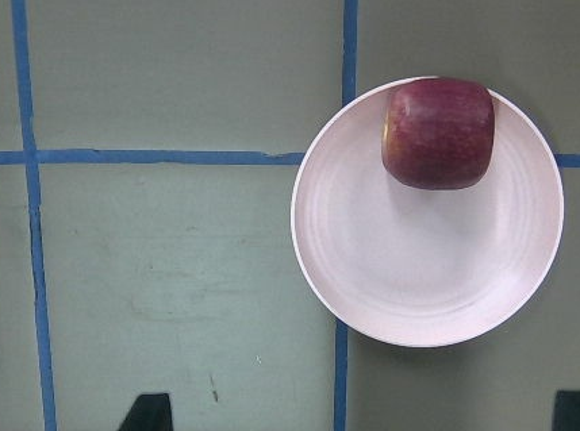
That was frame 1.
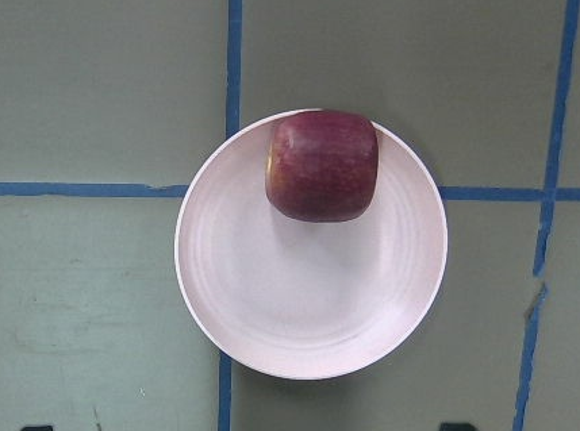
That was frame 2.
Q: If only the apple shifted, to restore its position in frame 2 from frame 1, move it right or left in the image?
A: left
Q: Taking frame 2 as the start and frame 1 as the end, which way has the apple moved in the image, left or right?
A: right
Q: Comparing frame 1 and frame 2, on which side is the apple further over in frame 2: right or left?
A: left
